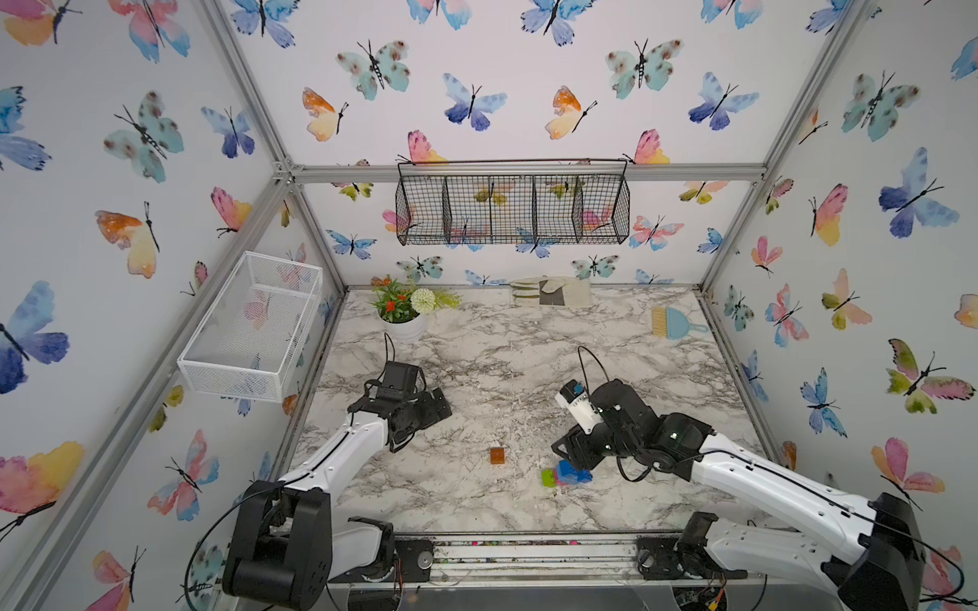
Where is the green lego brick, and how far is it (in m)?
(548, 478), 0.835 m
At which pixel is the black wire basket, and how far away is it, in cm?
(463, 201), 99.2 cm
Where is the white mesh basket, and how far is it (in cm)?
(259, 320), 89.4 cm
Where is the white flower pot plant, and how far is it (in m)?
(402, 308), 0.987 m
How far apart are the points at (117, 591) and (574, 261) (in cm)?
117.2
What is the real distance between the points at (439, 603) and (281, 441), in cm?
54.4
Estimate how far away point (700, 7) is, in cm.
72.6
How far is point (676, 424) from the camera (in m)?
0.559
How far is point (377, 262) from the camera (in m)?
1.194
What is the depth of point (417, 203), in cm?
99.9
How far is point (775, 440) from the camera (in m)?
0.962
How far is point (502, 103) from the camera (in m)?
0.854
